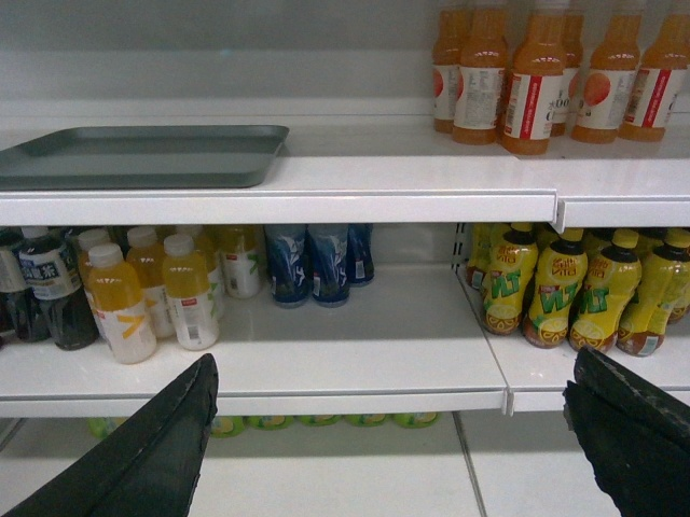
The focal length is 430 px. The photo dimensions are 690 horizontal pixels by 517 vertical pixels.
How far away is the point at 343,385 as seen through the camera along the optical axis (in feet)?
2.10

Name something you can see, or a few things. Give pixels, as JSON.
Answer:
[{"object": "tray", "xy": [141, 155]}]

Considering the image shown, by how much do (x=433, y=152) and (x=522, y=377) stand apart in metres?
0.36

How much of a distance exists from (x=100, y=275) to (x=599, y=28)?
0.86 m

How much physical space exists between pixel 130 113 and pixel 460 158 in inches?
22.92

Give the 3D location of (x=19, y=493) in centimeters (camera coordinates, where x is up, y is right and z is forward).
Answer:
(-41.0, -60.0, 77.3)

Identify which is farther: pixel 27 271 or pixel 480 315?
pixel 480 315

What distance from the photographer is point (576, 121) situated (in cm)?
69.4

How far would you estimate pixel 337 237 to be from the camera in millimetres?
750

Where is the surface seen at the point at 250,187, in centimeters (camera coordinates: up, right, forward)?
(9.0, -11.4, 48.4)

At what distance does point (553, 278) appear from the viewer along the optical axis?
64.4 centimetres

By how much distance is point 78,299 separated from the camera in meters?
0.68

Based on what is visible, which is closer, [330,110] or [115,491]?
[115,491]

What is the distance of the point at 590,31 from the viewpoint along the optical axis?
0.69 m

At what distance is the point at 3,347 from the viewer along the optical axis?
712mm

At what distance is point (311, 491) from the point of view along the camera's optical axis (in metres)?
0.77

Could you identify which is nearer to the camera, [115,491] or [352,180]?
[115,491]

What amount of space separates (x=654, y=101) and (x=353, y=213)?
535mm
